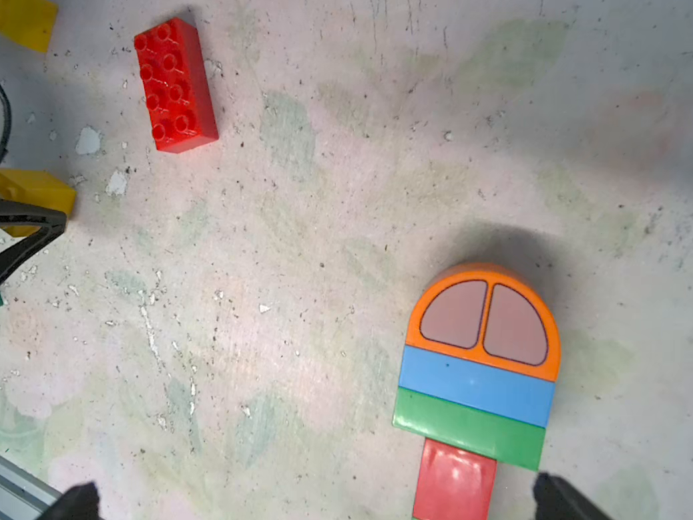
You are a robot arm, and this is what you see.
Question: Find: distance between gripper tips and the green brick near 493,436.
Options: 66 mm | 553 mm | 272 mm | 134 mm
Answer: 134 mm

Question: Work out how far the orange round-topped brick near 479,319 is from the camera's viewpoint.
Options: 48 mm | 24 mm | 98 mm | 196 mm
Answer: 196 mm

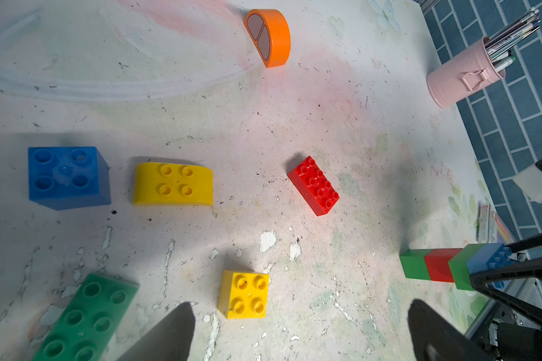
Question: Find: distance between gripper tips and the green long brick near 413,258.
Options: 145 mm | 75 mm | 278 mm
Answer: 278 mm

Question: Work out how far the yellow square brick near 168,184 is from the camera's viewpoint.
Options: 392 mm | 183 mm
Answer: 183 mm

